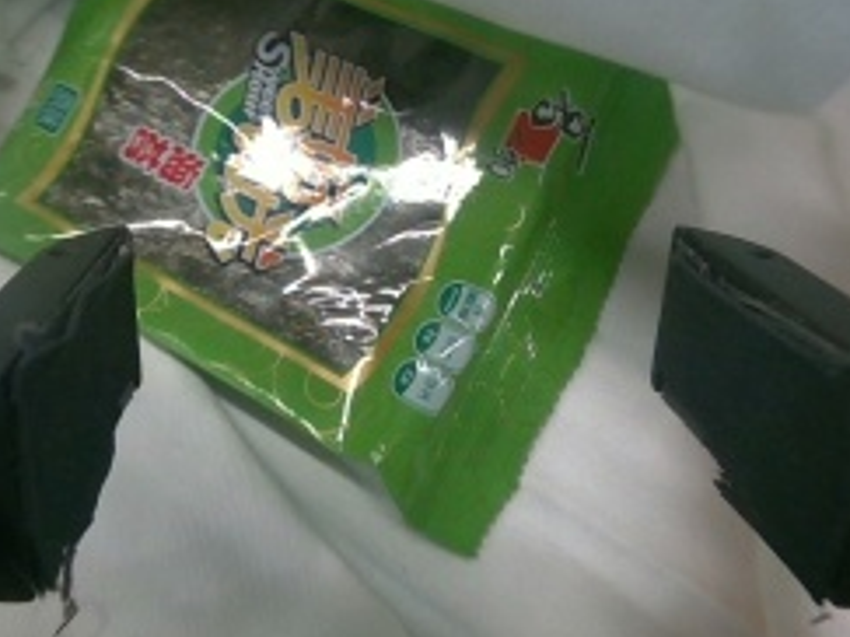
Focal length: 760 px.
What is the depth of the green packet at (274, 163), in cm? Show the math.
Real size ~ 14.7 cm
Edges: (60, 48), (590, 334)
Size in pixels = sqrt((590 - 60)**2 + (334 - 48)**2) = 602 px
Distance = focal length * real size / size in pixels = 760 * 14.7 / 602 = 18.6 cm
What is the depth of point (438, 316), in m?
0.16
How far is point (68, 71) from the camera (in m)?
0.19
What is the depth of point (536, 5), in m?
0.16
